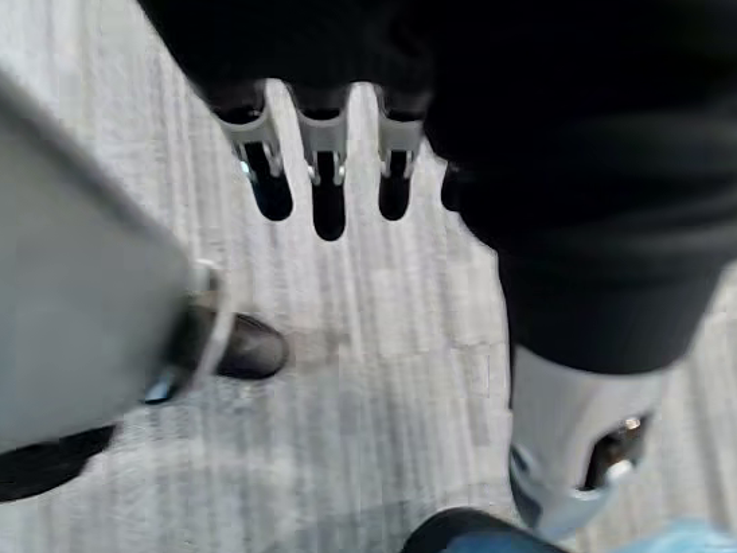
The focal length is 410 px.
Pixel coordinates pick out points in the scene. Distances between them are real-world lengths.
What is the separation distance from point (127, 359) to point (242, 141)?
7.5 centimetres

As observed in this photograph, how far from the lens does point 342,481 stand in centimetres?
42.2

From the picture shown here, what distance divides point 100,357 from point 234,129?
7.4cm

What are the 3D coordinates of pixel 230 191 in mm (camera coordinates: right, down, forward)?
(-151, -92, 453)

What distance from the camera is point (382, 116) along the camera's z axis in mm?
136

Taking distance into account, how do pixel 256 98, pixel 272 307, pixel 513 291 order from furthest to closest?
pixel 272 307
pixel 256 98
pixel 513 291

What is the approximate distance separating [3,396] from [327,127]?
0.329 feet

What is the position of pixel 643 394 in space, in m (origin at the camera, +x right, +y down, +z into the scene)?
(0.042, 0.018, 0.060)

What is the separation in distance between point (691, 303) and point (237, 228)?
1.441 feet

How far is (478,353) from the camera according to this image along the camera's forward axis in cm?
49.5

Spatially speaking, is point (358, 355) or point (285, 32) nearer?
point (285, 32)

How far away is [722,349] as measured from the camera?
1.973 ft

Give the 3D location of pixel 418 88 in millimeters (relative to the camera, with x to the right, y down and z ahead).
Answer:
(8, -30, 68)

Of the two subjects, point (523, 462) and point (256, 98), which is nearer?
point (523, 462)

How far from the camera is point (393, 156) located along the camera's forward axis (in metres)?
0.157

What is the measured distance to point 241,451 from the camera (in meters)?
0.405

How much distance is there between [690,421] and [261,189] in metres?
0.676

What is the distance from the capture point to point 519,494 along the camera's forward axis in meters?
0.091

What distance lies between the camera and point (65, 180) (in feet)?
0.294

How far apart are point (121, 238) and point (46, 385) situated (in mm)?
40

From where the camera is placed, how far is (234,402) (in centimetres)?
41.3

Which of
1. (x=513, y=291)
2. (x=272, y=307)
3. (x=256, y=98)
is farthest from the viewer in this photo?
(x=272, y=307)

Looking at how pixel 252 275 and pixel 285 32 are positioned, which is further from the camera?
pixel 252 275
